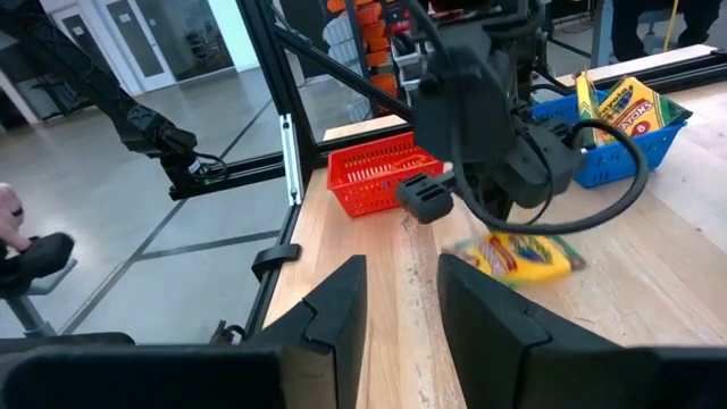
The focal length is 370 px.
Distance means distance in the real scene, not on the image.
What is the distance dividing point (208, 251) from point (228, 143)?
138.9cm

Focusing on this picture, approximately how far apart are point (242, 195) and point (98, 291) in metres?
0.986

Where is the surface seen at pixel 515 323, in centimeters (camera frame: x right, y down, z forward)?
(2.6, 2.1, 6.5)

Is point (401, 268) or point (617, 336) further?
point (401, 268)

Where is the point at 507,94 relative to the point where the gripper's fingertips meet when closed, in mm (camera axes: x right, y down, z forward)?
(79, -89, 123)

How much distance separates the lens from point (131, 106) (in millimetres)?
618

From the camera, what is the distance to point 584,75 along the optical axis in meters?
0.445

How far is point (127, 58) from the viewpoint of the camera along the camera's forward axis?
4841mm

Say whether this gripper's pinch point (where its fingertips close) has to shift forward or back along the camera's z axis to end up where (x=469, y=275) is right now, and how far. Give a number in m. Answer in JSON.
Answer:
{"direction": "back", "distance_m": 0.021}

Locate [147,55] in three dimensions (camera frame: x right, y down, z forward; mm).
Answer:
(-2935, -2026, 4894)

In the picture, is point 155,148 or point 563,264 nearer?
point 563,264

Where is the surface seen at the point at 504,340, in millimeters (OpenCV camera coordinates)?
(24, 24, 64)

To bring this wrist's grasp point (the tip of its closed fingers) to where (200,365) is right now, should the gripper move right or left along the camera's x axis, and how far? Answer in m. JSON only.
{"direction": "left", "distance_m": 0.026}

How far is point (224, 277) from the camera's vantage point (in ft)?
5.984

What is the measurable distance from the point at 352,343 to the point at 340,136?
0.702 m

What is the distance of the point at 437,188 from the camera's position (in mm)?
327

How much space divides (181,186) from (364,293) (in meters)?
0.687

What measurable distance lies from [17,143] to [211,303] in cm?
515.5

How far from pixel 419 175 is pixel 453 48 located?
0.487 ft

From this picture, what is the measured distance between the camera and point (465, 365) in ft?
0.272

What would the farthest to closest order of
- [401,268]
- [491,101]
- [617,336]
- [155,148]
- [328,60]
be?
[155,148] → [328,60] → [401,268] → [617,336] → [491,101]

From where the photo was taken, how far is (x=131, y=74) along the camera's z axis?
4936 mm

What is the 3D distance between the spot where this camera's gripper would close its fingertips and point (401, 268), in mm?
287

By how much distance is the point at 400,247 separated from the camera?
1.379 ft

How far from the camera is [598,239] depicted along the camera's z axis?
0.356 metres

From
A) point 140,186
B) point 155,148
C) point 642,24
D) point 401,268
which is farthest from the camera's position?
point 140,186

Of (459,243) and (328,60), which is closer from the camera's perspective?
(459,243)
